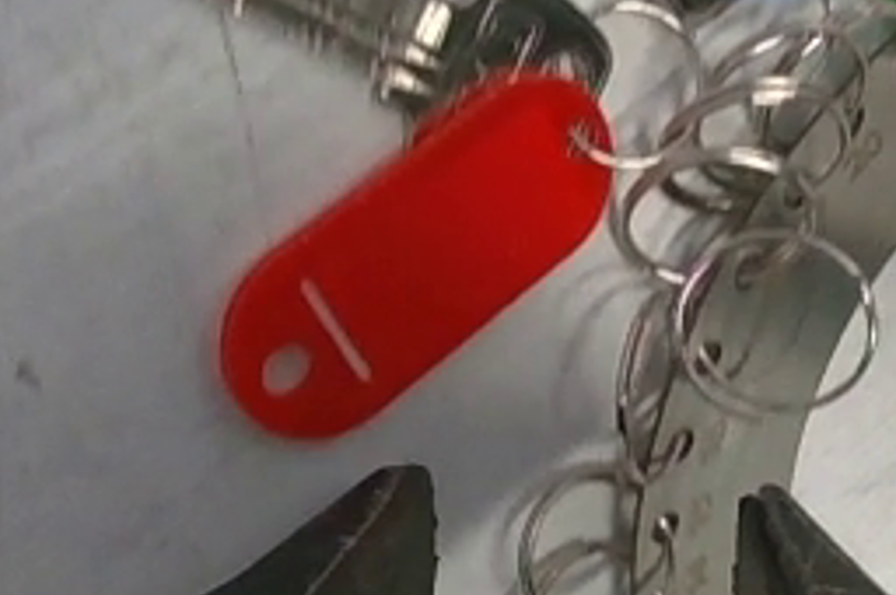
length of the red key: 4.8 centimeters.
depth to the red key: 13.8 centimeters.
